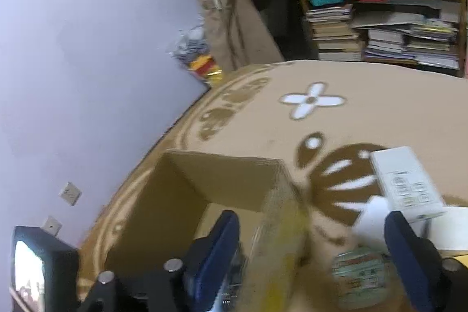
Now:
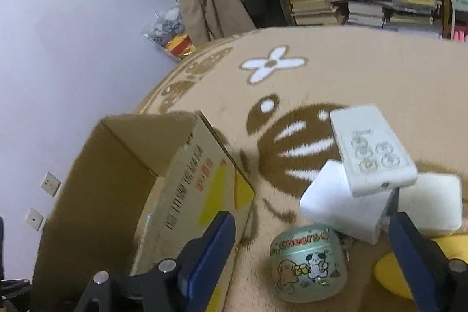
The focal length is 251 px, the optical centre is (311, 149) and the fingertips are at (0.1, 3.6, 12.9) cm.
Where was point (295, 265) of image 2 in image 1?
[350, 280]
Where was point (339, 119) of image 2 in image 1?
[379, 159]
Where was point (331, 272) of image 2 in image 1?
[380, 284]
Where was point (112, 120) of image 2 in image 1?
[176, 155]
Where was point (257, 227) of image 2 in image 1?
[312, 249]
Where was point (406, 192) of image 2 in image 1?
[436, 221]
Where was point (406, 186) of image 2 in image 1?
[437, 217]
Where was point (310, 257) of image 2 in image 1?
[362, 273]
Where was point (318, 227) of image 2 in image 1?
[369, 250]
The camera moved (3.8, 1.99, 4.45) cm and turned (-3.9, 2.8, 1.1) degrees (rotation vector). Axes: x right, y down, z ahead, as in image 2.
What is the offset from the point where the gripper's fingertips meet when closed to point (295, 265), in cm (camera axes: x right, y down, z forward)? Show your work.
Same point in image 1: (350, 280)
Lens distortion: too large to triangulate
Depth ≈ 15.9 cm
Right of the camera ≈ -1.1 cm
Down from the camera ≈ 7.9 cm
From the fingertips = (right, down, depth) - fingertips = (-1.1, 7.9, 15.9) - (0.1, 3.6, 12.9) = (-1.2, 4.3, 3.0) cm
Would the fingertips close on that exact spot? no
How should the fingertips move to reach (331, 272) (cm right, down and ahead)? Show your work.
Same point in image 1: (380, 284)
Lens distortion: too large to triangulate
Depth ≈ 15.2 cm
Right of the camera ≈ 1.4 cm
Down from the camera ≈ 8.2 cm
From the fingertips = (right, down, depth) - fingertips = (1.4, 8.2, 15.2) - (0.1, 3.6, 12.9) = (1.3, 4.6, 2.3) cm
Would the fingertips close on that exact spot? no
